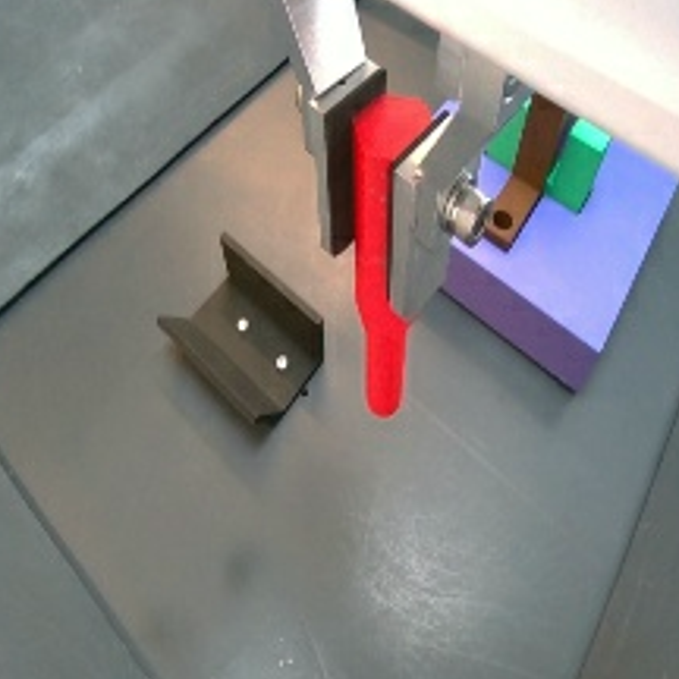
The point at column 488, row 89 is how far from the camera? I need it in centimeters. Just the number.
9.5
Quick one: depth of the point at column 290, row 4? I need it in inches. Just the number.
4.7
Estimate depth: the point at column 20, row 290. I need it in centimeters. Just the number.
48.8
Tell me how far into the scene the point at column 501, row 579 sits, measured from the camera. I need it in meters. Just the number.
0.367
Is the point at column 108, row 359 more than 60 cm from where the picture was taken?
No.
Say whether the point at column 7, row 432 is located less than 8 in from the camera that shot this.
No.
